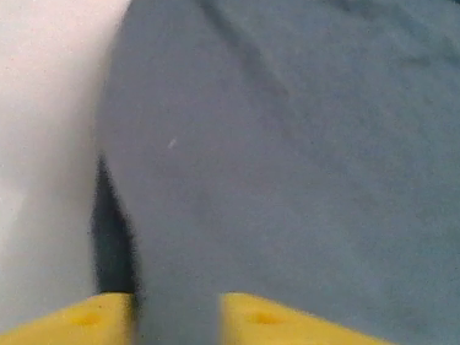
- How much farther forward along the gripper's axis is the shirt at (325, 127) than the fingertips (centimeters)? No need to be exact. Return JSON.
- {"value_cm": 23}
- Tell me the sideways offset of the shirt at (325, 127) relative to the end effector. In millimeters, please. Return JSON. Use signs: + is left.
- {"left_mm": -105}
